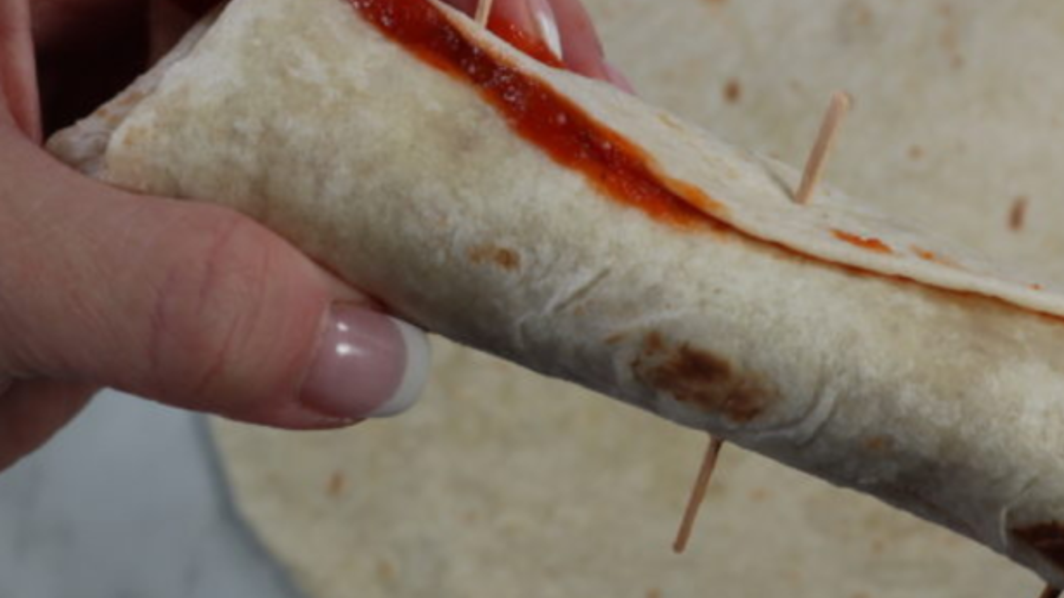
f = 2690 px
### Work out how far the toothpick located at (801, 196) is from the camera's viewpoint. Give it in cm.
approx. 34.1cm

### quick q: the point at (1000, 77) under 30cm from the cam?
nope

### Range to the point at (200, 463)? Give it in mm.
approx. 464mm

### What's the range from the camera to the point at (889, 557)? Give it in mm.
approx. 432mm

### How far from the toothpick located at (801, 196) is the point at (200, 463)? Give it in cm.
approx. 16.2cm

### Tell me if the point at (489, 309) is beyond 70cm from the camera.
nope

